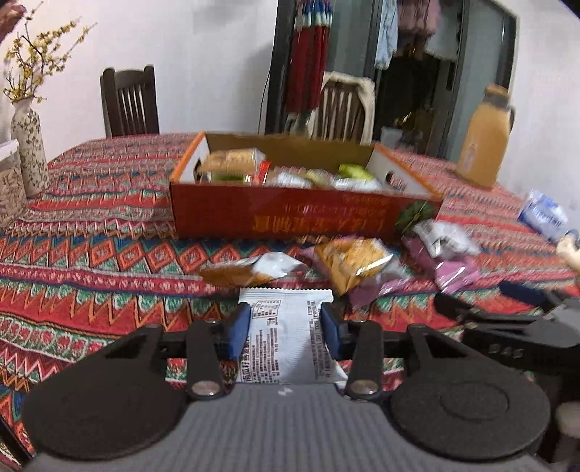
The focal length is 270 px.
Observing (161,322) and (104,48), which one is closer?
(161,322)

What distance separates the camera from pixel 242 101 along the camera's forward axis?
1.753 m

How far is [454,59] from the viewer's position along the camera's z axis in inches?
82.61

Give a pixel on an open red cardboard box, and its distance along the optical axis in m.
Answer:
(290, 214), 0.286 m

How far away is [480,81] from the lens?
171.2 centimetres

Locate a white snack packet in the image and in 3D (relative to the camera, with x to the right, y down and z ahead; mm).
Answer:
(286,349), at (0, 52, 125)

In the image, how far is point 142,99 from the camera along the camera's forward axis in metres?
0.916

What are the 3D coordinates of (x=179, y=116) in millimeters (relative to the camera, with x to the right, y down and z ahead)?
(-699, -824, 1539)

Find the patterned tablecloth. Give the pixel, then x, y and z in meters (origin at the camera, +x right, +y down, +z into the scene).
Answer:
(91, 254), at (-0.217, 0.014, 0.244)

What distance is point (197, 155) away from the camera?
36.7 cm

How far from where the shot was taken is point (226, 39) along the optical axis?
1.450m

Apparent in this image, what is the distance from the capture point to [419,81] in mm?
3039

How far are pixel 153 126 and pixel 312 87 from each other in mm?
903

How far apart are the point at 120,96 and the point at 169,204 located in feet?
2.435

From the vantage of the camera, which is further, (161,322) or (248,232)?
(248,232)

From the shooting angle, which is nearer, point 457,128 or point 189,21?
point 189,21

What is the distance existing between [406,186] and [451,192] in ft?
0.831

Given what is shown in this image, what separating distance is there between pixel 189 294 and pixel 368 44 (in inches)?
87.50

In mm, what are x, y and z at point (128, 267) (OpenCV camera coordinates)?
(-160, 26, 242)

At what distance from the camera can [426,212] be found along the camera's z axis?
308mm
